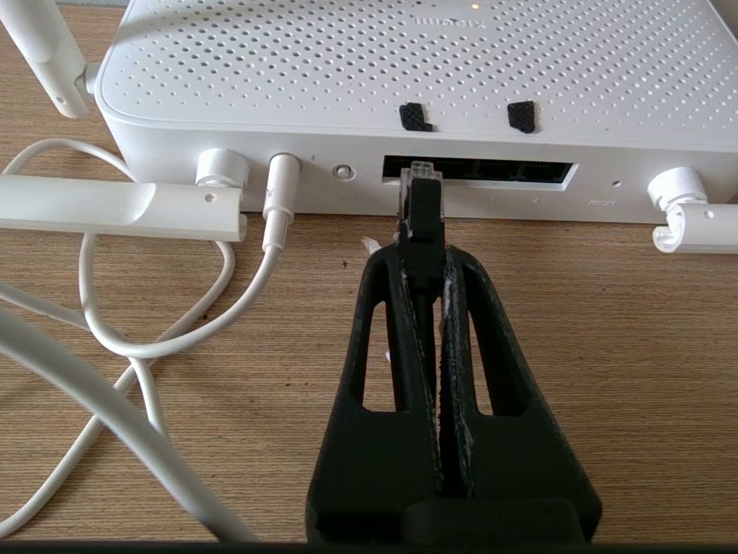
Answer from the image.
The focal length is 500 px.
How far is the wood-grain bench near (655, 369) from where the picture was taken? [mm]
138 millimetres

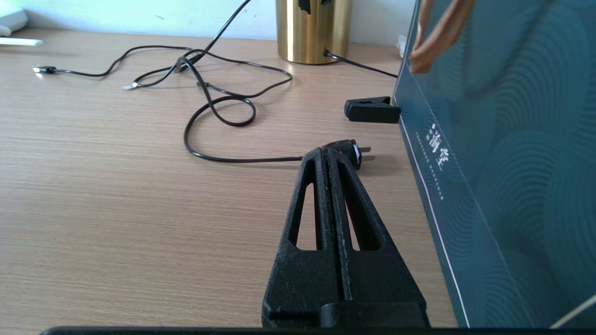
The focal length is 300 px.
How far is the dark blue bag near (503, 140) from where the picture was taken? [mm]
165 millimetres

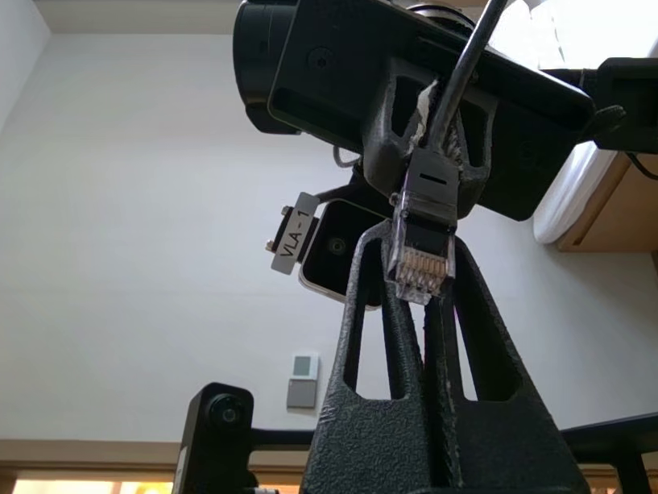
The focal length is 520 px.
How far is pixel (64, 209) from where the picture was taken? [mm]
2004 millimetres

